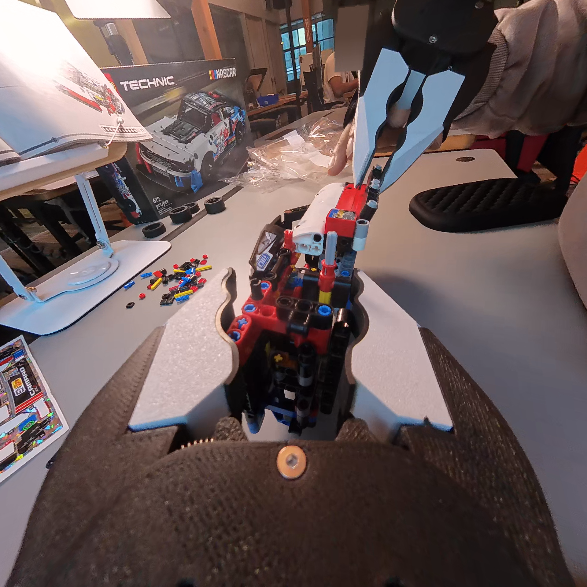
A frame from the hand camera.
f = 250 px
the surface at (344, 284)/the surface at (167, 542) closer to camera:
surface at (167, 542)
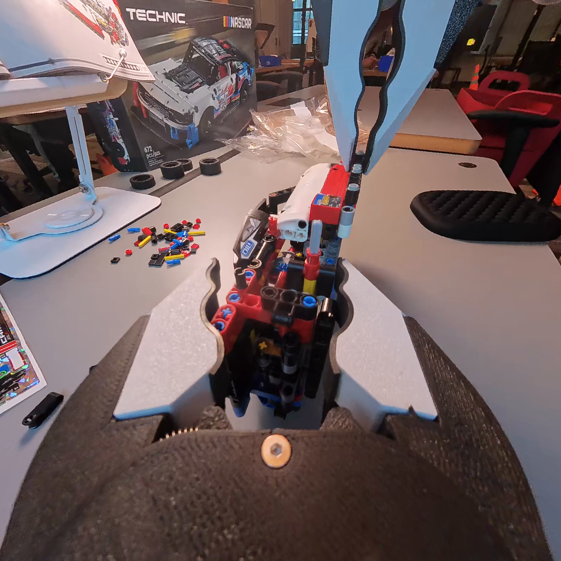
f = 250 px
the surface at (276, 315)/the surface at (448, 81) closer to camera:
surface at (276, 315)
